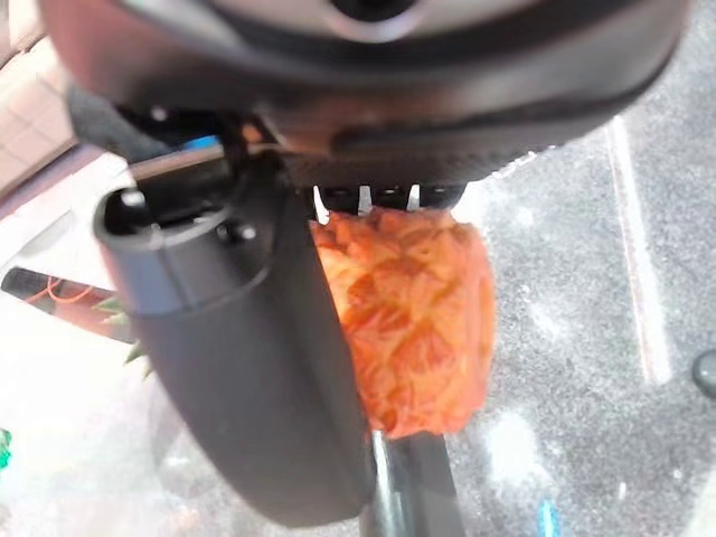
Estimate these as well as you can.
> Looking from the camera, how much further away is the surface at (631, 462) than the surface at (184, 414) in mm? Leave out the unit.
341
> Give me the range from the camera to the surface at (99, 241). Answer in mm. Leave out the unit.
49
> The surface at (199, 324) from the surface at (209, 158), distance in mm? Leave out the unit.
25
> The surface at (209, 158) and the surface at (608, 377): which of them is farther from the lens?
surface at (608, 377)
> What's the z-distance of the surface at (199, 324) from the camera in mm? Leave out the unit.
53
